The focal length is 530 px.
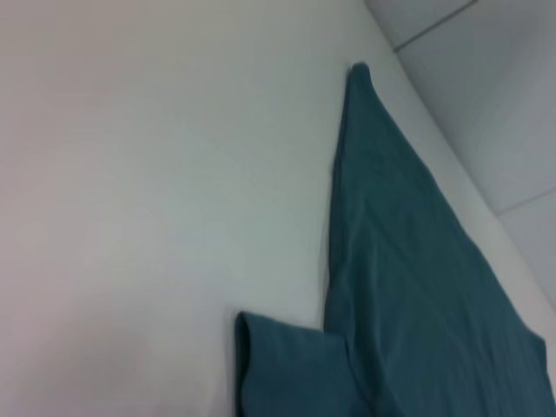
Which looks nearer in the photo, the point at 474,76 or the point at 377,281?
the point at 377,281

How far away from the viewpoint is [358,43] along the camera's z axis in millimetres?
711

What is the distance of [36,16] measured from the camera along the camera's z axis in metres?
0.215

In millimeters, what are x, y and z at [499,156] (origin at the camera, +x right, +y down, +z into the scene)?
(413, -100, 970)

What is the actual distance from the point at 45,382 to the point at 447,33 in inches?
35.08

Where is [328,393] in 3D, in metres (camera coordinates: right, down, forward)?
(0.029, 0.092, 0.269)

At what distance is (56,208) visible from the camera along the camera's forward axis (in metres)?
0.180

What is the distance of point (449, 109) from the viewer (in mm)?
942

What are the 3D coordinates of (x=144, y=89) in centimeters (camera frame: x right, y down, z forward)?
(-6.1, -5.8, 25.4)

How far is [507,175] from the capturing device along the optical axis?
0.987 m

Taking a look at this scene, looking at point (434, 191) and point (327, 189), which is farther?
point (434, 191)

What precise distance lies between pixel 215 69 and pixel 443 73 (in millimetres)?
692

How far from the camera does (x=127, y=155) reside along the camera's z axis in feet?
0.732

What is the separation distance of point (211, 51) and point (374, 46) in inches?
21.04

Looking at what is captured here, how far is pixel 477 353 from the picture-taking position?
520 millimetres

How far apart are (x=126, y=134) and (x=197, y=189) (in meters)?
0.043

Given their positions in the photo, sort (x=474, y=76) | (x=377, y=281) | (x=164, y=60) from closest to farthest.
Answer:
(x=164, y=60) < (x=377, y=281) < (x=474, y=76)

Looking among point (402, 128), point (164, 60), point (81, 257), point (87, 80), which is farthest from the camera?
point (402, 128)

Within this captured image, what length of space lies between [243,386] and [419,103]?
785 mm

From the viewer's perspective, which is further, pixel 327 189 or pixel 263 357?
pixel 327 189

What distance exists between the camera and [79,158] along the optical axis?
20.0 cm

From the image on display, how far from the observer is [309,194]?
1.188ft

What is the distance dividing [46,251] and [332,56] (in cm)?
46.6
